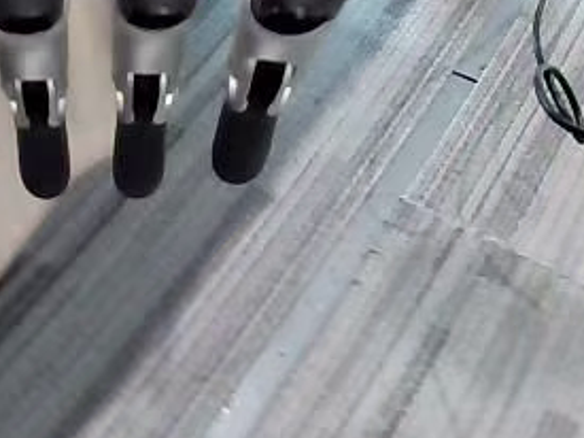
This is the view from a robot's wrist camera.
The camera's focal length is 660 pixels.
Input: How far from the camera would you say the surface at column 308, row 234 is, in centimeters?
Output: about 73.3 cm
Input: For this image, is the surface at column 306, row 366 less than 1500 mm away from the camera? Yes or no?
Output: yes
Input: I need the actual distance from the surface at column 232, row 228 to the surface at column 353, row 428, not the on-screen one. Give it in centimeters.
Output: about 24.2 cm
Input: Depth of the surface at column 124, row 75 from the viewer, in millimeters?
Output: about 172 mm
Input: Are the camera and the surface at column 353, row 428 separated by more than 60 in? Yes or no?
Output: no
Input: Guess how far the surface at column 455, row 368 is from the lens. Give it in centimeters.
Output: about 66.9 cm
